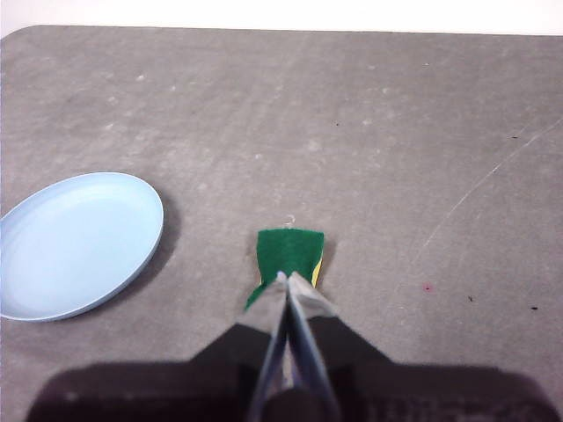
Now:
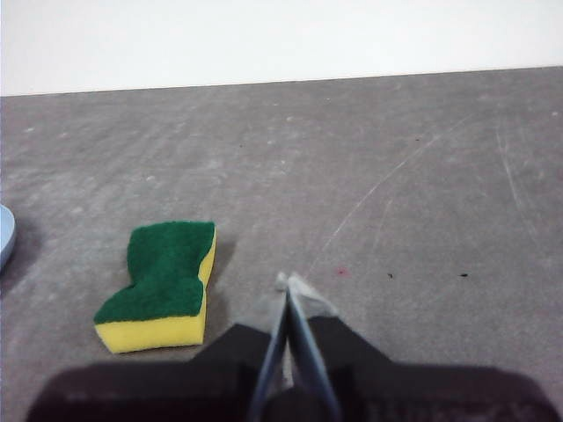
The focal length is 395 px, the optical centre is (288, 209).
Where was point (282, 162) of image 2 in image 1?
[378, 151]
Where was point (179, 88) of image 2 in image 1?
[273, 31]
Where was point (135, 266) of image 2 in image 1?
[265, 268]
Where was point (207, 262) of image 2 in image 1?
[317, 268]
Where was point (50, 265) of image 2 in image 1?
[191, 242]
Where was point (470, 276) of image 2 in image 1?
[539, 310]
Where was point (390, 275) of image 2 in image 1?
[470, 298]
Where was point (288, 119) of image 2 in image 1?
[384, 90]
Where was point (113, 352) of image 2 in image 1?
hidden
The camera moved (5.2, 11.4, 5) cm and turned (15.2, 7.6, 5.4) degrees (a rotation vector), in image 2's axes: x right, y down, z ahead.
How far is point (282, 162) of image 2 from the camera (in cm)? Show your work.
Match in image 1: (378, 151)
Lens distortion: small
Corrected for the turn = (378, 151) rotated by (-15.2, -7.6, -5.4) degrees = (323, 251)
Parallax in y = 251 − 162 = 89 px
Pixels from centre = 251 − 209 = 42 px
Depth = (focal length × move down − pixels from centre × move ahead) ÷ parallax = (395 × 11.4 − 42 × 5) ÷ 89 = (4503 − 210) ÷ 89 = 4293 ÷ 89 = 48.2 cm
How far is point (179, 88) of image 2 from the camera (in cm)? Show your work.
Match in image 1: (273, 31)
Lens distortion: small
Corrected for the turn = (273, 31) rotated by (-15.2, -7.6, -5.4) degrees = (212, 149)
Parallax in y = 149 − 88 = 61 px
Pixels from centre = 149 − 209 = -60 px
Depth = (focal length × move down − pixels from centre × move ahead) ÷ parallax = (395 × 11.4 − (-60) × 5) ÷ 61 = (4503 − (-300)) ÷ 61 = 4803 ÷ 61 = 78.7 cm
